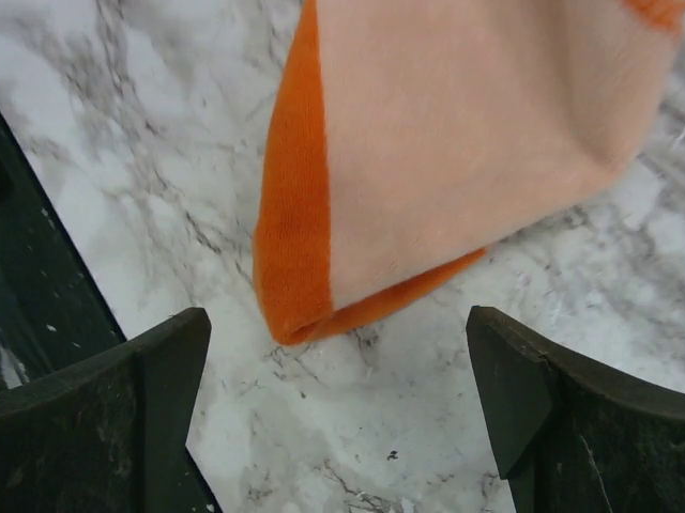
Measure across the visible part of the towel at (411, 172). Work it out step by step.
Actual size ≈ 16.6 cm
Opposite edges: (264, 172), (622, 172)
Size in the image = 622 - 264 = 358 px
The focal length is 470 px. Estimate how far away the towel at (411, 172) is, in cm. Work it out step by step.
Distance = focal length * actual size / size in the image = 470 * 16.6 / 358 = 21.8 cm
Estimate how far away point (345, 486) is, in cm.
23.0
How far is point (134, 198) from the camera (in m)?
0.261
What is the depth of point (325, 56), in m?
0.224
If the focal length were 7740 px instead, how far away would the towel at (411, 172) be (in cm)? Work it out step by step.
Distance = focal length * actual size / size in the image = 7740 * 16.6 / 358 = 358.9 cm
